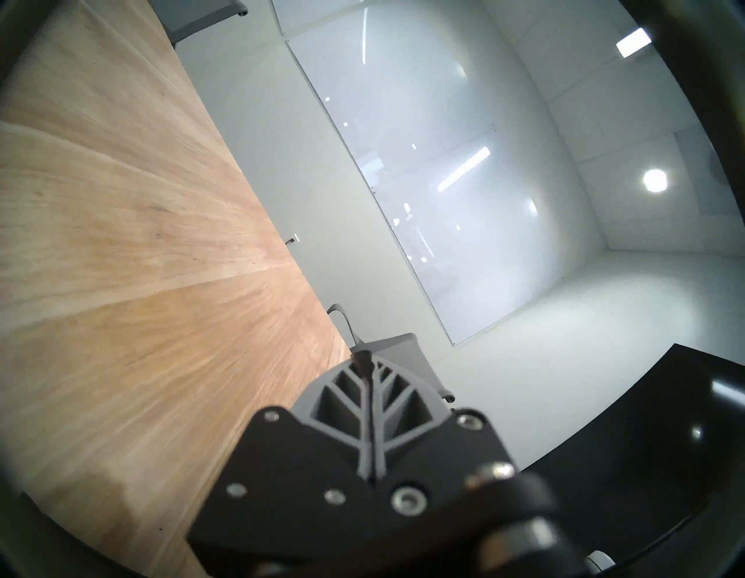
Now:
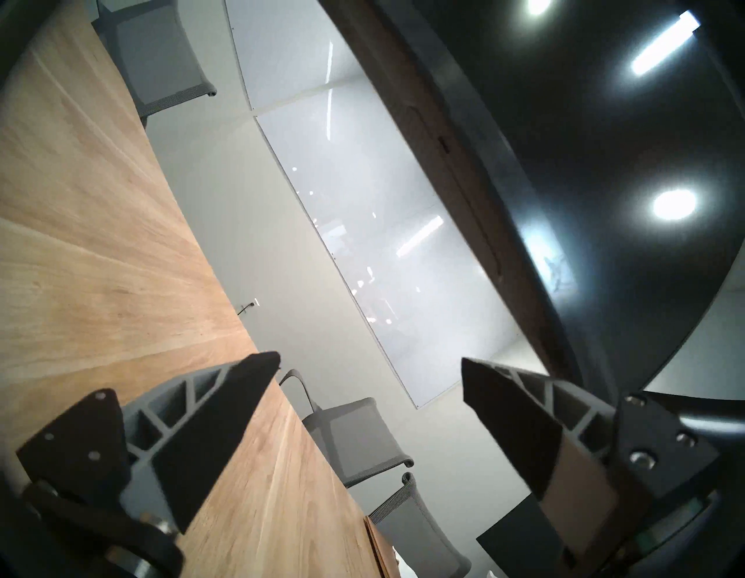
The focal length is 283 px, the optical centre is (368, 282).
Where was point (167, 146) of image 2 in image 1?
[195, 81]
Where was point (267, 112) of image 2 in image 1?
[299, 35]
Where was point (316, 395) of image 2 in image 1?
[358, 329]
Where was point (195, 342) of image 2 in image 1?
[248, 271]
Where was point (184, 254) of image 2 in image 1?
[226, 176]
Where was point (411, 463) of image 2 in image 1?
[452, 398]
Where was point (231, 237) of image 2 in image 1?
[267, 172]
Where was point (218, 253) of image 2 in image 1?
[254, 190]
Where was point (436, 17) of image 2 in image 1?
moved
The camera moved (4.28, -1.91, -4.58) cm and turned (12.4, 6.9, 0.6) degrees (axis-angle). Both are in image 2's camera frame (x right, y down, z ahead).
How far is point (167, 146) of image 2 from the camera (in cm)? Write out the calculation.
Match in image 1: (195, 81)
Lens distortion: too large to triangulate
Estimated depth ≈ 223.6 cm
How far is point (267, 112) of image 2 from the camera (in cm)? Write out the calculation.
Match in image 1: (299, 35)
Lens distortion: too large to triangulate
Estimated depth ≈ 243.4 cm
